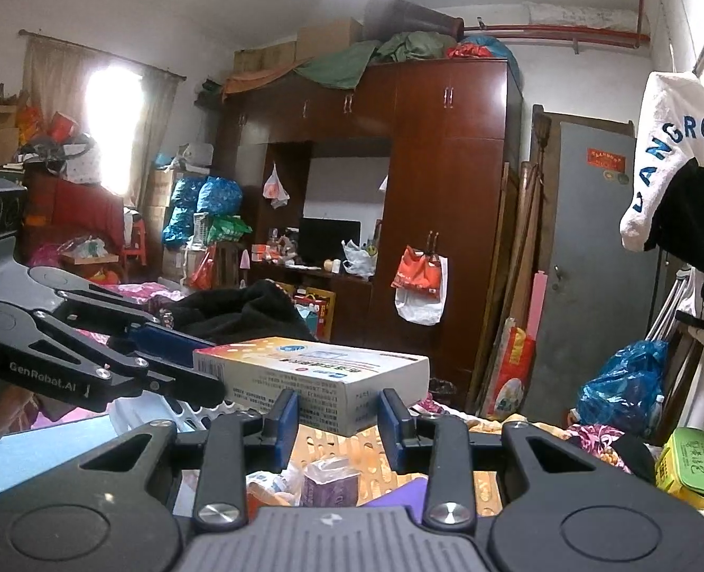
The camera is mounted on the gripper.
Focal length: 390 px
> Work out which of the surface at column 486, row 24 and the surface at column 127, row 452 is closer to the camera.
the surface at column 127, row 452
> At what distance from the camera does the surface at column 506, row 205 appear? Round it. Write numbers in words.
two hundred twenty-two centimetres
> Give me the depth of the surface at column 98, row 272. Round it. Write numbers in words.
two hundred forty-one centimetres
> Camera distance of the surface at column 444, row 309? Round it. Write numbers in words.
two hundred thirty-four centimetres
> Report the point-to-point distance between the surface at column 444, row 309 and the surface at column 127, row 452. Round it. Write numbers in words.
two hundred thirty-four centimetres
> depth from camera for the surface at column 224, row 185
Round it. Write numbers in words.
three hundred one centimetres
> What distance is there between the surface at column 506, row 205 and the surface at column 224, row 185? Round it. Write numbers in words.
two hundred thirteen centimetres
